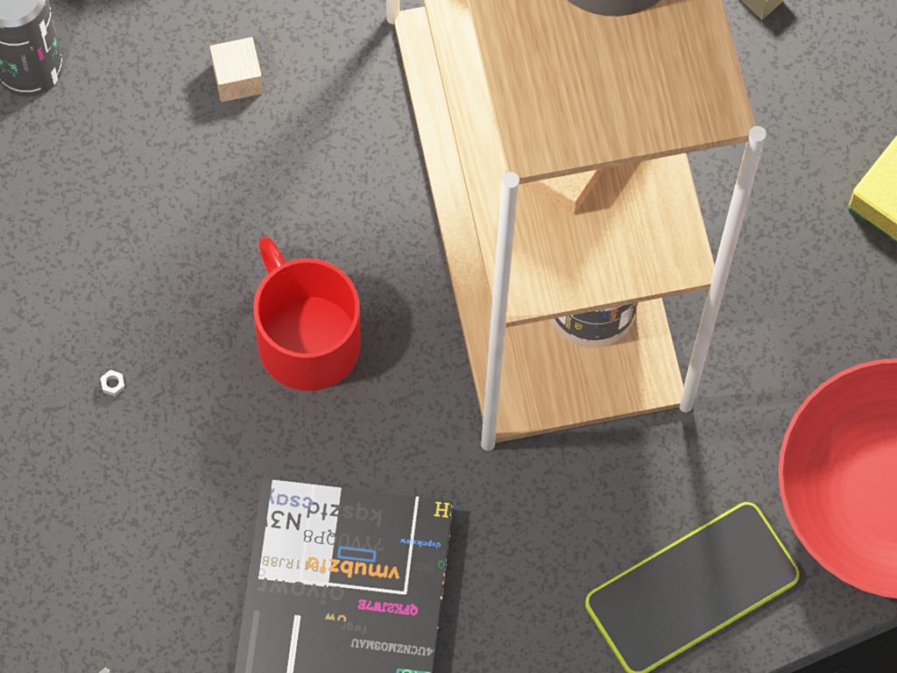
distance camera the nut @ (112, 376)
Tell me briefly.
Maybe 8.0 ft.
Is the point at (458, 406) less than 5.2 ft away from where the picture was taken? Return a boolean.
False
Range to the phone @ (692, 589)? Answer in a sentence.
It's about 7.8 ft away.
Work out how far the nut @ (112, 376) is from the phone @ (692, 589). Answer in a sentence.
They're about 1.5 ft apart.
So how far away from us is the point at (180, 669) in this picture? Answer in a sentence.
The depth is 7.7 ft.
